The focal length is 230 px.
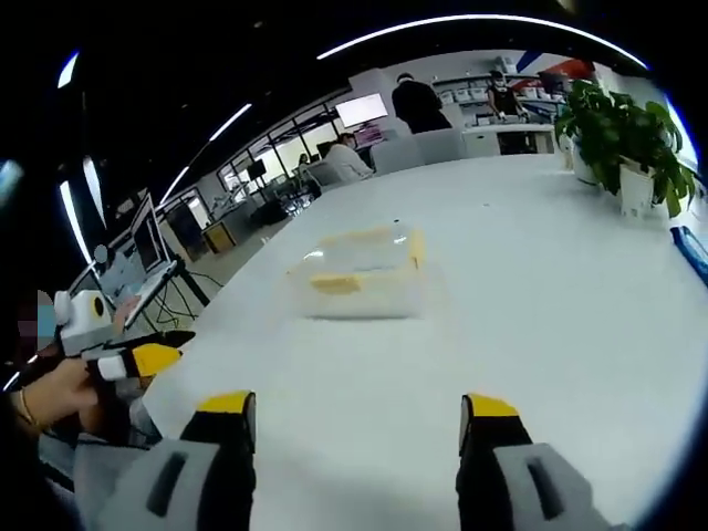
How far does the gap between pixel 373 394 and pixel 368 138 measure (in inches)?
112.71

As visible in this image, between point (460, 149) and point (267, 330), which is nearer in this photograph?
point (267, 330)

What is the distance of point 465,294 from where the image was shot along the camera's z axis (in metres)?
0.265

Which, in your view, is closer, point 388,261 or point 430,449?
point 430,449

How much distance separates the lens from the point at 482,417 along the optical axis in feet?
0.235

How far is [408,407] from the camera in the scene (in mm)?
186

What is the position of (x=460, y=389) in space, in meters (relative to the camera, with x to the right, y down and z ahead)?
(0.094, 0.095, 0.178)

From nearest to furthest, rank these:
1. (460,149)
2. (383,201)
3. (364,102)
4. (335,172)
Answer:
(383,201), (460,149), (335,172), (364,102)

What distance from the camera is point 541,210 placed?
33.2 centimetres

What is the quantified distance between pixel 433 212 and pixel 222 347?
0.510 metres

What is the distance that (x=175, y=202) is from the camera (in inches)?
176.83

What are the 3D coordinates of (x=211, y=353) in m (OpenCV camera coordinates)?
(-0.274, 0.133, 0.371)

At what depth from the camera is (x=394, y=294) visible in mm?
266

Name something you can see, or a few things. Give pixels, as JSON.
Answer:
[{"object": "potted plant", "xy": [624, 138]}]

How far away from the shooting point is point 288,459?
0.576 feet

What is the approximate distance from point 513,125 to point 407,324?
2930 millimetres

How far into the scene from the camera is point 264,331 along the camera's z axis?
36.2 cm

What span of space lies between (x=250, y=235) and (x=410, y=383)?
487.3cm
